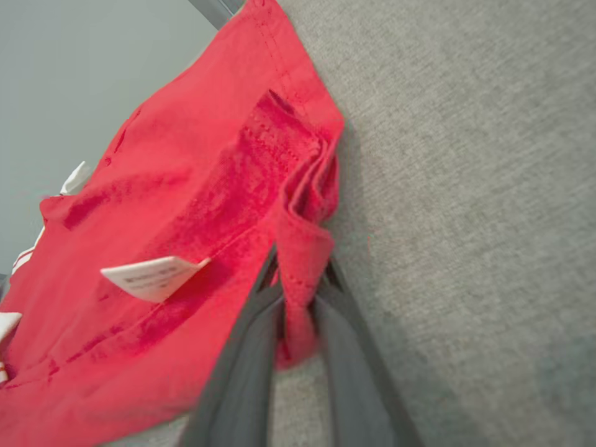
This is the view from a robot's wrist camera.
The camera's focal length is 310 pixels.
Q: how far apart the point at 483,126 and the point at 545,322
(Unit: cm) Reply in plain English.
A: Around 5.6 cm, point to point.
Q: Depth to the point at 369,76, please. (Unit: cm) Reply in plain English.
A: Looks like 12.3 cm.
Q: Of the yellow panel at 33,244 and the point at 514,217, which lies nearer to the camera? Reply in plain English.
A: This image doesn't seem to have a yellow panel in it.
